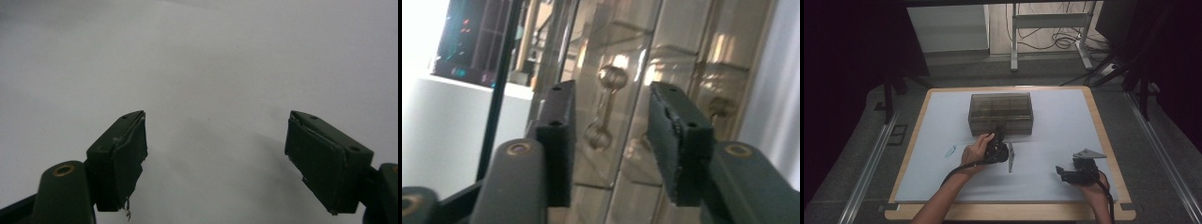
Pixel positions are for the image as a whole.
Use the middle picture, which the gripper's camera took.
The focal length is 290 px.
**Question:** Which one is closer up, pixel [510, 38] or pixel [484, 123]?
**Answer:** Pixel [510, 38] is closer.

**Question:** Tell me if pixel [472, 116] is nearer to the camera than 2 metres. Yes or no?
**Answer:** Yes.

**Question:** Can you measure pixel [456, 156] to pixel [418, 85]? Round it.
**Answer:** They're about 0.4 metres apart.

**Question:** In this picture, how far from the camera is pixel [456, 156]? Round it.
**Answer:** That's 1.3 metres.

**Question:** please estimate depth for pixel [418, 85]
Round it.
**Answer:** I'd estimate 1.3 metres.

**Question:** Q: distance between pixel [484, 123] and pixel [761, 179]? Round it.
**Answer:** Close to 1.4 metres.

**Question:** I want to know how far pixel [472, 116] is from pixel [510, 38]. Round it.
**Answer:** Looks like 0.6 metres.

